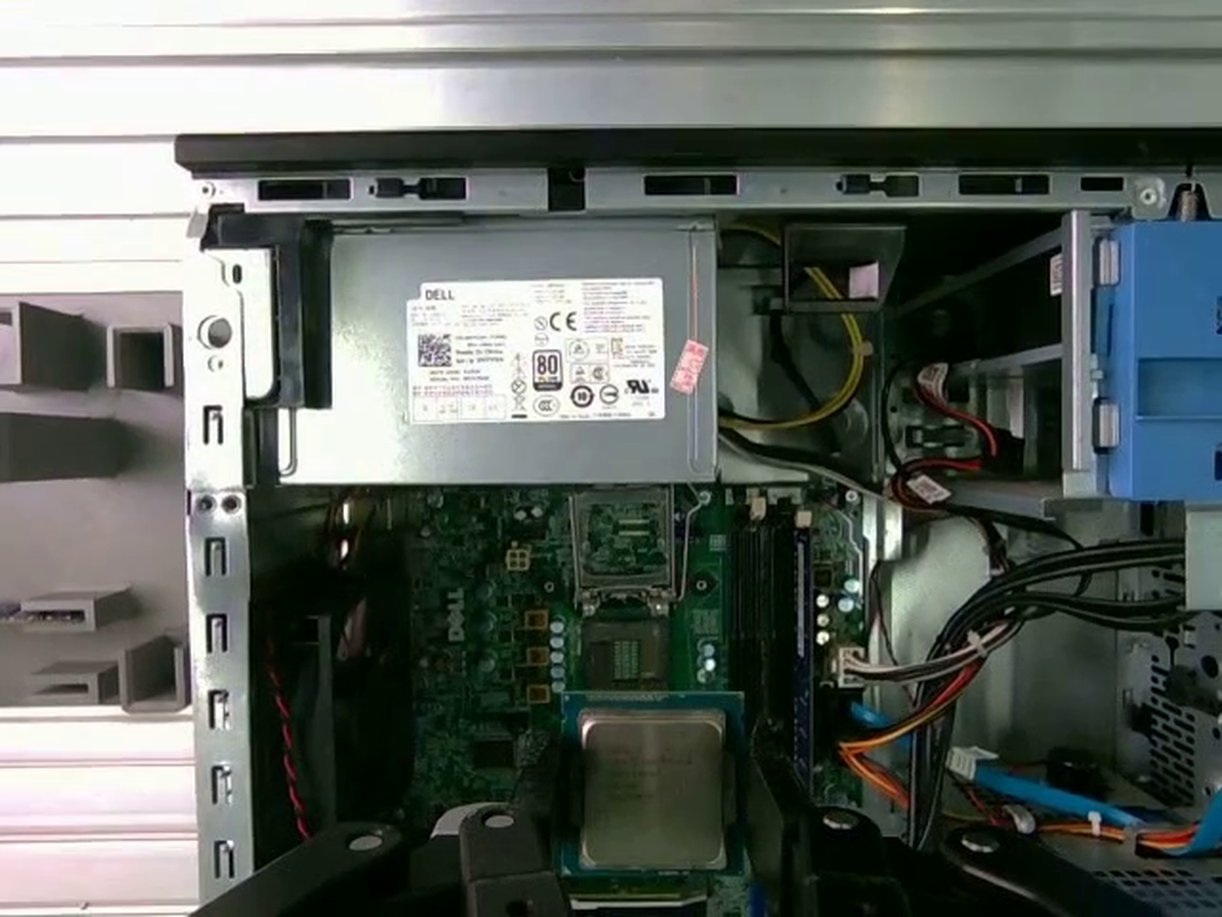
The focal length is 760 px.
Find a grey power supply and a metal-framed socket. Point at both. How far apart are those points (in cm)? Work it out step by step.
Grey power supply: at (506, 354), depth ~ 22.9 cm
Metal-framed socket: at (623, 642), depth ~ 37.3 cm
Gap in the image plane ~ 12.6 cm
Depth gap = 37.3 - 22.9 = 14.4 cm
Distance = sqrt(gap in the image plane**2 + depth gap**2) = sqrt(12.6**2 + 14.4**2) = 19.1 cm
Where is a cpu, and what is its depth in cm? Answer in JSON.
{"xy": [652, 780], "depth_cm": 15.2}
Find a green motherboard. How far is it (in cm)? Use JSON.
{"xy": [489, 631], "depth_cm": 37.3}
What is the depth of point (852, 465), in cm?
37.3
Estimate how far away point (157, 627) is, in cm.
38.4
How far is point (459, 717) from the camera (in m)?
0.376
